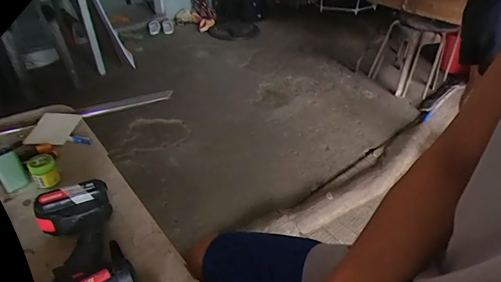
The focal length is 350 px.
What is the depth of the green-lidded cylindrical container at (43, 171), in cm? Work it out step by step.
Endpoints: (37, 155), (51, 187)
Real size ≈ 6.7 cm
Size in the image = √((51 - 37)² + (187 - 155)²) = 35 px
Depth = focal length · real size / size in the image = 350 · 6.7 / 35 = 67.0 cm
